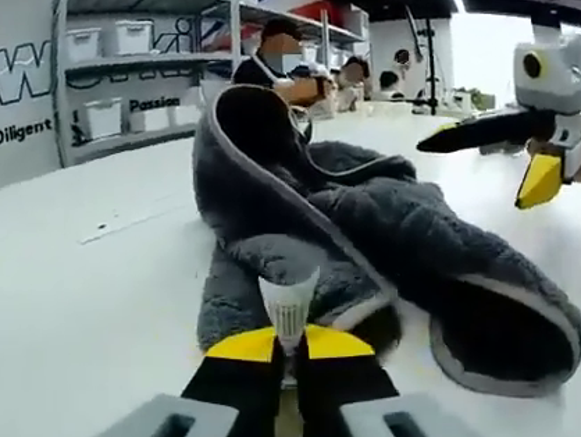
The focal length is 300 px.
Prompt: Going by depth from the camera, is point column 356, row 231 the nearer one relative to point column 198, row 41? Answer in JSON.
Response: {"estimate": true}

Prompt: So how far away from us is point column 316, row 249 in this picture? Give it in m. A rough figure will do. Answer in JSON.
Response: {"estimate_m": 0.18}

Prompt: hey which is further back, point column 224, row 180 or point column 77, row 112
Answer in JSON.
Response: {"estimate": "point column 77, row 112"}

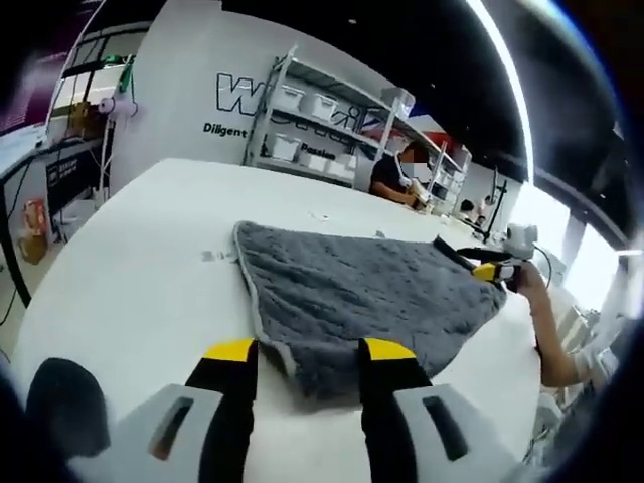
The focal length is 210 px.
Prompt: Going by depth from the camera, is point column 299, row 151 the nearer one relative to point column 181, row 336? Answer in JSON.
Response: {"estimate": false}

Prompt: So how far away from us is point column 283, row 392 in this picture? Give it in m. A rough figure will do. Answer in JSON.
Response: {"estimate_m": 0.11}

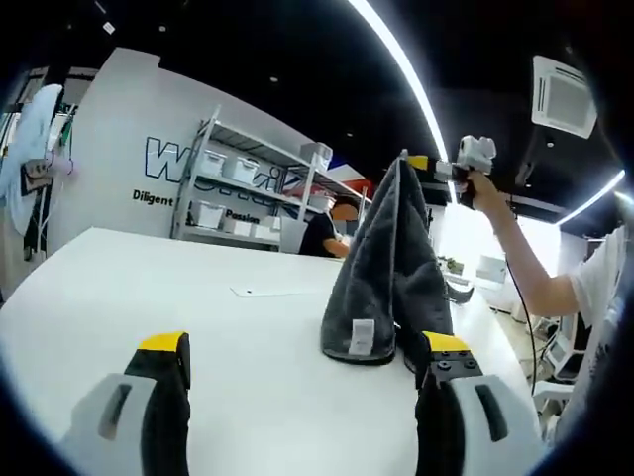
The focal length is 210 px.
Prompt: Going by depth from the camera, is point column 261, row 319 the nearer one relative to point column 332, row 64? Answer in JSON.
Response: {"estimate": true}

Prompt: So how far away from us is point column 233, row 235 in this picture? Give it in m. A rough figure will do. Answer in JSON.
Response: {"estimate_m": 2.17}

